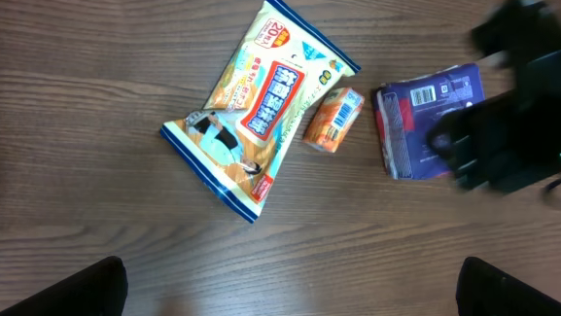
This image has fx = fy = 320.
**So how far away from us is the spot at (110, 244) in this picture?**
0.357 m

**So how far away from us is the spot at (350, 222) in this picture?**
0.419 m

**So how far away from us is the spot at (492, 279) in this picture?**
0.077 m

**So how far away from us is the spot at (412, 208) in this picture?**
0.440 m

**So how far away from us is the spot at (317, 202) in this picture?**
0.407 m

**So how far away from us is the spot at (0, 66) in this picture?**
0.324 m

